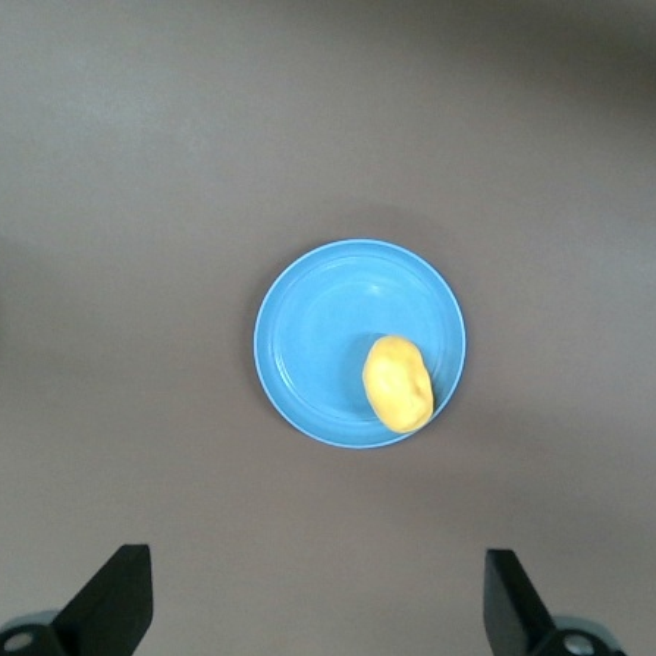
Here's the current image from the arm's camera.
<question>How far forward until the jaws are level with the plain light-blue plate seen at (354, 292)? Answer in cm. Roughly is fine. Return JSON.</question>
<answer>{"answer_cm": 39}</answer>
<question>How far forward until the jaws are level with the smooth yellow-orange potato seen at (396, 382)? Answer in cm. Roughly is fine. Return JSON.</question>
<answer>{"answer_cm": 34}</answer>
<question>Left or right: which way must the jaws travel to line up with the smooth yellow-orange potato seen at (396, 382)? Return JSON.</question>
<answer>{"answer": "right"}</answer>
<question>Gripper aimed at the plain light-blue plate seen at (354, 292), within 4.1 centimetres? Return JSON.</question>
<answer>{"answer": false}</answer>
